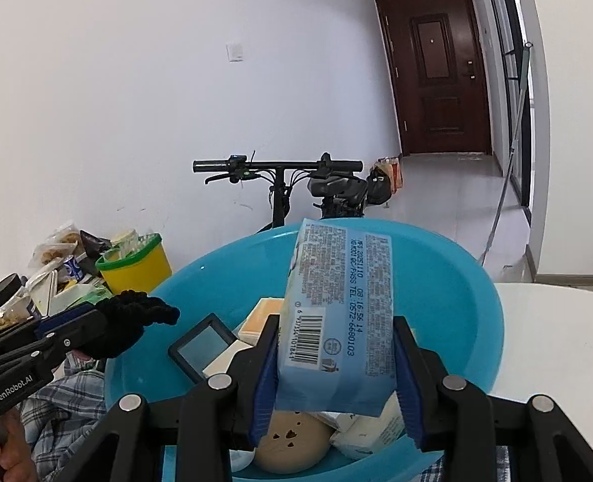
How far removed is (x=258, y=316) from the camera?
31.1cm

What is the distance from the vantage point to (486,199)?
2282 millimetres

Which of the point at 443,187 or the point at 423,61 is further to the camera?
the point at 423,61

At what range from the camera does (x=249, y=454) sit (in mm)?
183

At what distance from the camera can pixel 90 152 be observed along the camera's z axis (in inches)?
27.84

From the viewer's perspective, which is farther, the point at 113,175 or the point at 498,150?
the point at 498,150

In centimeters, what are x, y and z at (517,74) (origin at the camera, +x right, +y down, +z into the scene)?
(149.7, -118.5, 149.9)

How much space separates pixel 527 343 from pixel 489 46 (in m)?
3.26

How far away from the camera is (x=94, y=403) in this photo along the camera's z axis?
269mm

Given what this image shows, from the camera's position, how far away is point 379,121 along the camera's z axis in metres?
2.96

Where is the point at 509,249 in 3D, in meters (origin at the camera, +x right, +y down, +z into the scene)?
(1.298, 0.051, 1.562)

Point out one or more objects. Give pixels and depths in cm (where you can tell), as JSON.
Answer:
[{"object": "small dark-framed mirror", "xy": [201, 346]}, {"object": "light blue tissue pack", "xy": [339, 311], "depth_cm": 10.6}]

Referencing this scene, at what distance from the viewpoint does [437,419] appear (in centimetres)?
6.2

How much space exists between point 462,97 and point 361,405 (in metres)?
3.98

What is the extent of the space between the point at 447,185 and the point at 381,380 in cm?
304.5

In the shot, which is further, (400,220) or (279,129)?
(400,220)

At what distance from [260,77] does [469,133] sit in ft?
9.98

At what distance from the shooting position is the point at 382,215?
2453mm
